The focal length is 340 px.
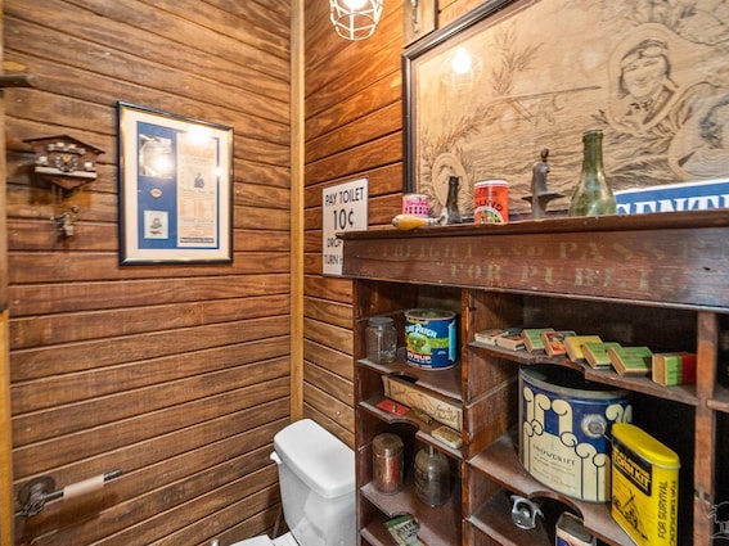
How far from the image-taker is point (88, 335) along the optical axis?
1.33 metres

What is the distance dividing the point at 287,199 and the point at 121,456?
4.42 feet

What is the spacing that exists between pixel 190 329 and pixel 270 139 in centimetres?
102

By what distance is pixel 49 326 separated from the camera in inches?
49.5

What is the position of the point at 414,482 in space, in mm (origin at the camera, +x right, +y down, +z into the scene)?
(155, 643, 1045)

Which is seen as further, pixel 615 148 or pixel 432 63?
pixel 432 63

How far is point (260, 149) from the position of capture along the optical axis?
5.67 feet

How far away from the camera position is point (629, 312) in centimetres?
74

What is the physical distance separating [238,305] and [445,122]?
124 centimetres

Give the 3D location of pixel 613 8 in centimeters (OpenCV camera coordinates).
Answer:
(55, -58, 74)

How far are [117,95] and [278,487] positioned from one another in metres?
1.96

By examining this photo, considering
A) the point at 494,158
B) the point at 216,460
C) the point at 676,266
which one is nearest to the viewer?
the point at 676,266

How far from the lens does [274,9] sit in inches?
69.4

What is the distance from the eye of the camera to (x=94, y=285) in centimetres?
134

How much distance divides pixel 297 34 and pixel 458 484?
7.08 ft

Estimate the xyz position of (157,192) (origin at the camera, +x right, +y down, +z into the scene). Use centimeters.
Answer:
(-87, -34, 145)

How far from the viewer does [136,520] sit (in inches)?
56.2

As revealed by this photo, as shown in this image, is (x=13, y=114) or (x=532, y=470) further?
(x=13, y=114)

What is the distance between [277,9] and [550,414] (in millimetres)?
2145

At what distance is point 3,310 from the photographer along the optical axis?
1099mm

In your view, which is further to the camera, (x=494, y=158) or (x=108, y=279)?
(x=108, y=279)

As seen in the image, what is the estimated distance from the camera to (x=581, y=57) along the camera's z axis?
79 cm

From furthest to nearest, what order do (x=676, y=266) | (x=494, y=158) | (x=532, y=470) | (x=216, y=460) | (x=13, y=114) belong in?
(x=216, y=460) → (x=13, y=114) → (x=494, y=158) → (x=532, y=470) → (x=676, y=266)
